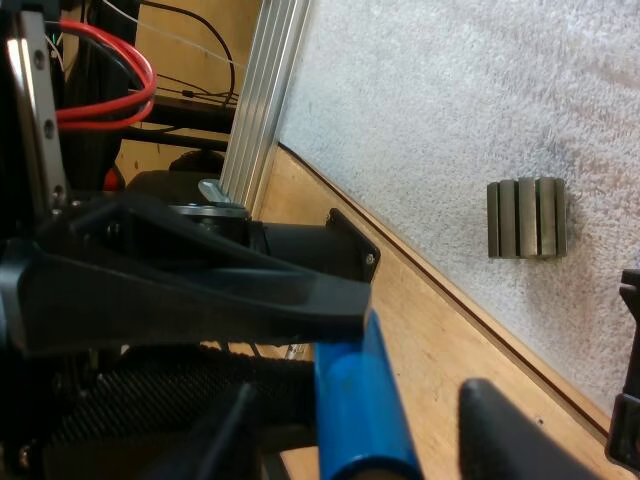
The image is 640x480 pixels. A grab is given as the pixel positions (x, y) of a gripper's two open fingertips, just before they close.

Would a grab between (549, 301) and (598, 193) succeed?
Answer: No

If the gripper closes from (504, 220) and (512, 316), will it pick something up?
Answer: No

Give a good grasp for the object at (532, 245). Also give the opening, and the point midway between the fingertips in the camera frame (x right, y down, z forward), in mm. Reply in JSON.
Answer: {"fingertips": [[521, 271], [563, 164]], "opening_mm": 62, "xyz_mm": [116, -16, 332]}

